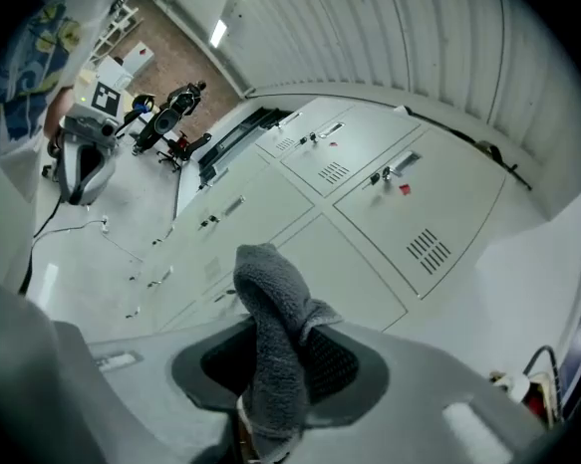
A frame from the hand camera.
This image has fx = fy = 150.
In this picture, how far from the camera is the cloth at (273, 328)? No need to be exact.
Estimated at 8 cm.
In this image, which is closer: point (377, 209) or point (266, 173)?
Point (377, 209) is closer.
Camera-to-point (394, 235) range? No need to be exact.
Roughly 26 cm.
